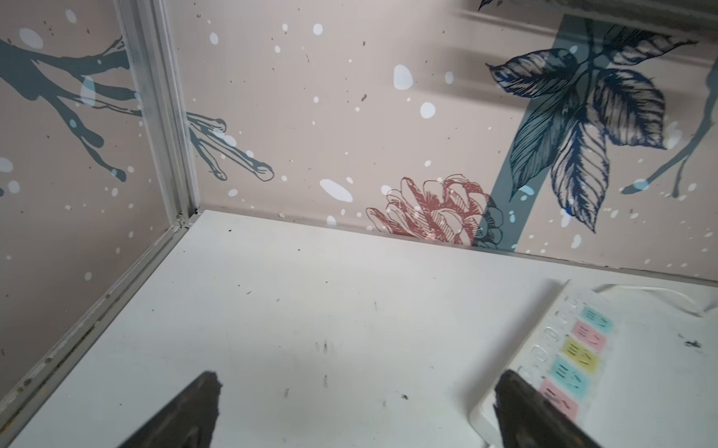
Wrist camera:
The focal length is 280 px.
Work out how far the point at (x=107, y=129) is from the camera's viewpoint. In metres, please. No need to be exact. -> 0.35
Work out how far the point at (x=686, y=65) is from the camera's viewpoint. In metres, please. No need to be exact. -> 0.41
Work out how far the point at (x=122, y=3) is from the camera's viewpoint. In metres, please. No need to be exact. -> 0.34
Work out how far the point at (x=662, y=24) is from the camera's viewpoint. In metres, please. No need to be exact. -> 0.26
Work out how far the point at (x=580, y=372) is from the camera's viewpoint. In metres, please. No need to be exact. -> 0.32
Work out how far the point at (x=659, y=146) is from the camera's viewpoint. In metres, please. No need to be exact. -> 0.47
